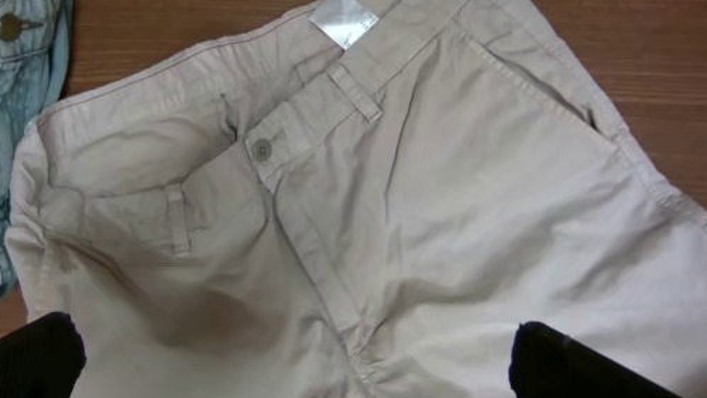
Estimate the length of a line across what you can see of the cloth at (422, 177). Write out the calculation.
True span ≈ 49.0 cm
Endpoints: (13, 177), (663, 177)
Span in the image = 663 − 13 = 650 px
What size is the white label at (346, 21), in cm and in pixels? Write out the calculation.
True span ≈ 4.1 cm
Endpoints: (323, 0), (361, 34)
Span in the image = √((361 − 323)² + (34 − 0)²) = 51 px
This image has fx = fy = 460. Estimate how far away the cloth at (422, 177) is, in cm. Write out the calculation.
Distance from the camera = focal length × true span ÷ span in the image = 460 × 49.0 ÷ 650 = 34.7 cm
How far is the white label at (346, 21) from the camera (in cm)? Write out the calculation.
Distance from the camera = focal length × true span ÷ span in the image = 460 × 4.1 ÷ 51 = 37.0 cm
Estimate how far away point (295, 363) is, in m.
0.359
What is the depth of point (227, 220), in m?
0.362
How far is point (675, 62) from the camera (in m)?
0.366
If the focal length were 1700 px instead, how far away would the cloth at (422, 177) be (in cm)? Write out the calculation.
Distance from the camera = focal length × true span ÷ span in the image = 1700 × 49.0 ÷ 650 = 128.2 cm
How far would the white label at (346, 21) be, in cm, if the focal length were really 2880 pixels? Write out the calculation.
Distance from the camera = focal length × true span ÷ span in the image = 2880 × 4.1 ÷ 51 = 231.5 cm
